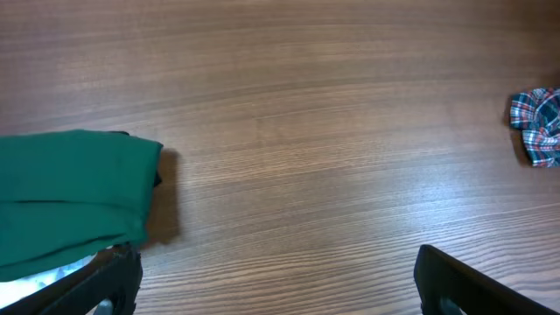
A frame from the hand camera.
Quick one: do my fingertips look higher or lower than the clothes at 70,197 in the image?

lower

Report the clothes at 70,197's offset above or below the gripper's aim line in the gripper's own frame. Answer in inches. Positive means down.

4

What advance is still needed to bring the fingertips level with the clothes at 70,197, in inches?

8

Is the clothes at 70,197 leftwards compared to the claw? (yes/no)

yes

